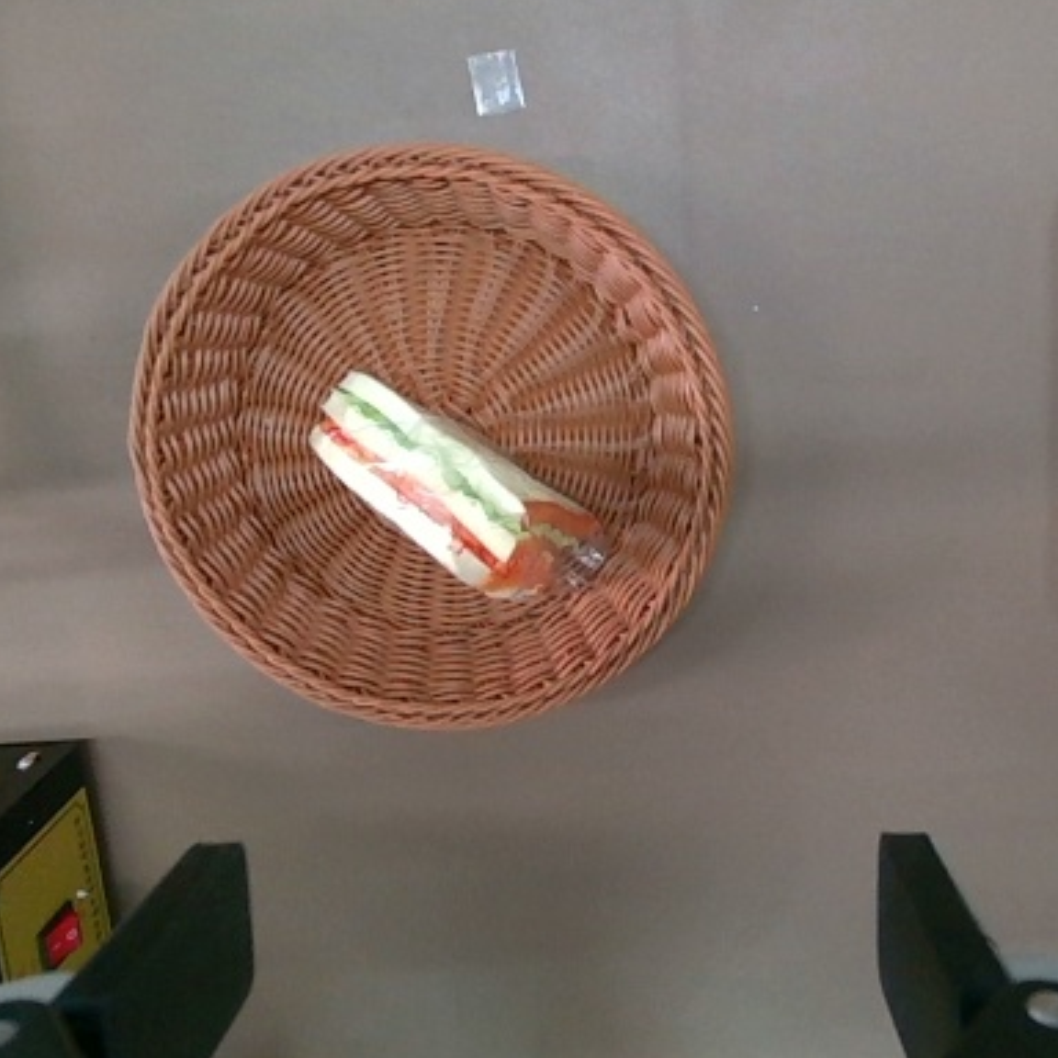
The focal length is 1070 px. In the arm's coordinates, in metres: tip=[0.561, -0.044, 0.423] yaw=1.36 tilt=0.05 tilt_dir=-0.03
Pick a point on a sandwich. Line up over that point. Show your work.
Sandwich: at (453, 486)
Where the gripper would land: (601, 395)
Error right in the image ~ -0.066 m
Error up in the image ~ -0.027 m
Image right, in the arm's axes = (cos(yaw), sin(yaw)) = (cos(1.36), sin(1.36)) = (0.209, 0.978)
Image up, in the arm's axes = (-sin(yaw), cos(yaw)) = (-0.978, 0.209)
Move = error right * image right + error up * image up = -0.066 * (0.209, 0.978) + (-0.027) * (-0.978, 0.209) = (0.013, -0.070) m
Target = tip + move = (0.561, -0.044) + (0.013, -0.070) = (0.574, -0.114) m
Distance to move = sqrt(0.013**2 + (-0.070)**2) = 0.071 m
Lined up before moving (within 0.02 m)? 0.071 >= 0.02, so no
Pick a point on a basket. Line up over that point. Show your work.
Basket: at (243, 337)
Where the gripper would land: (601, 395)
Error right in the image ~ -0.183 m
Error up in the image ~ 0.033 m
Image right, in the arm's axes = (cos(yaw), sin(yaw)) = (cos(1.36), sin(1.36)) = (0.209, 0.978)
Image up, in the arm's axes = (-sin(yaw), cos(yaw)) = (-0.978, 0.209)
Move = error right * image right + error up * image up = -0.183 * (0.209, 0.978) + 0.033 * (-0.978, 0.209) = (-0.071, -0.172) m
Target = tip + move = (0.561, -0.044) + (-0.071, -0.172) = (0.490, -0.216) m
Distance to move = sqrt((-0.071)**2 + (-0.172)**2) = 0.186 m
Lined up before moving (within 0.02 m)? 0.186 >= 0.02, so no
